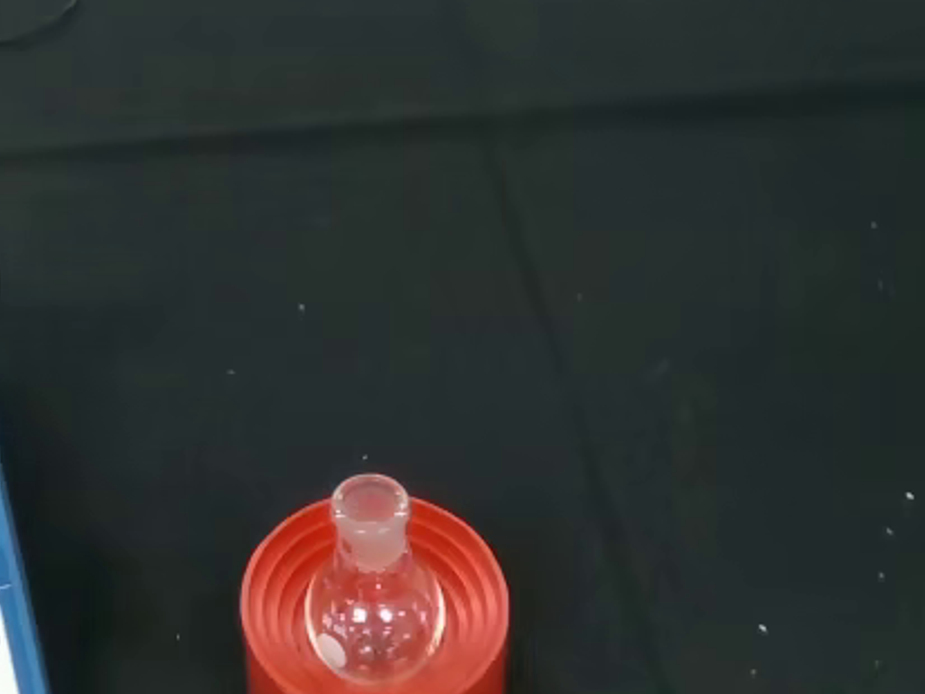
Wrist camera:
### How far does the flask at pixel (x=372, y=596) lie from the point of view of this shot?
46.8 cm

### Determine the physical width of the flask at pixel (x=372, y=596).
4.3 cm

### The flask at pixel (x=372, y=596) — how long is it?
7.0 cm

